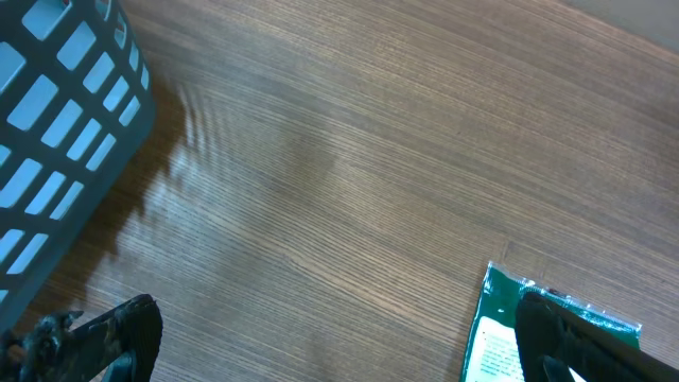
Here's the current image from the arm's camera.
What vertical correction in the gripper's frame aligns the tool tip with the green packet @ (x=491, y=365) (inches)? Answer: Down 6.2 in.
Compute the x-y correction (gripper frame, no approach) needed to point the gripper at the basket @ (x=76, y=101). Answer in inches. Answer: Left 5.6 in, then up 1.4 in.
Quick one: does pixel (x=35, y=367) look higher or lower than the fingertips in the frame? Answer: Lower.
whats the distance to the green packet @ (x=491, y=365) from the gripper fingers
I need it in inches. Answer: 8.6 in.
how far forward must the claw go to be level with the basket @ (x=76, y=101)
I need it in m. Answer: 0.117 m.
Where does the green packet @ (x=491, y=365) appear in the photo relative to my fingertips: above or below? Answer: Below.
